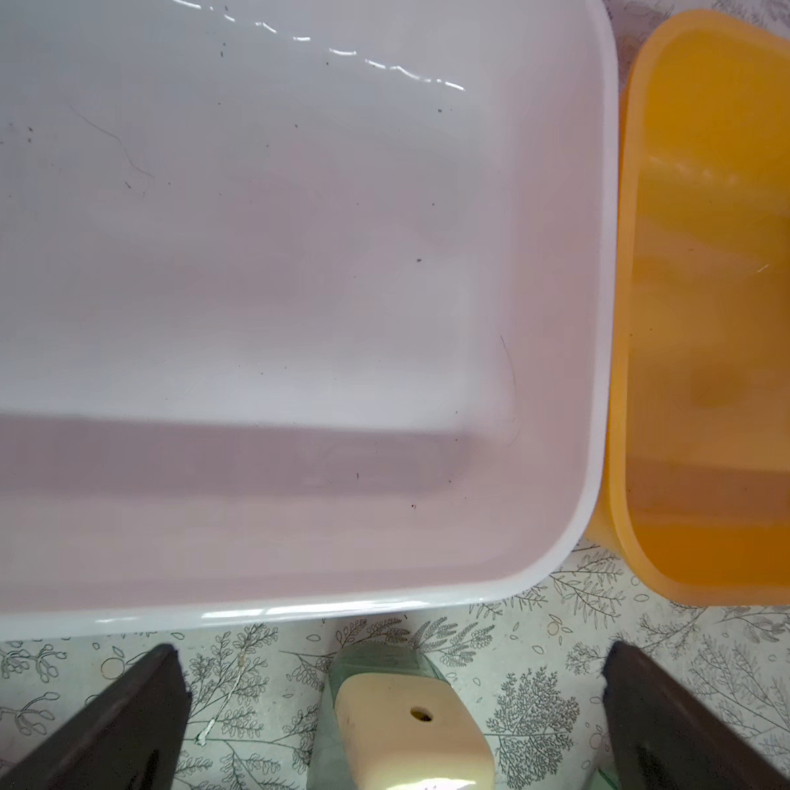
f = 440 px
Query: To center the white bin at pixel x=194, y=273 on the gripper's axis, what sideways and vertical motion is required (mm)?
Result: left by 93 / up by 49
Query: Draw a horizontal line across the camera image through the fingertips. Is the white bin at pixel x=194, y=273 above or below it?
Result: above
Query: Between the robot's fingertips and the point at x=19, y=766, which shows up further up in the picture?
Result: the robot's fingertips
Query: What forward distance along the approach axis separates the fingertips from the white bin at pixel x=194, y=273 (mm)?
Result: 142
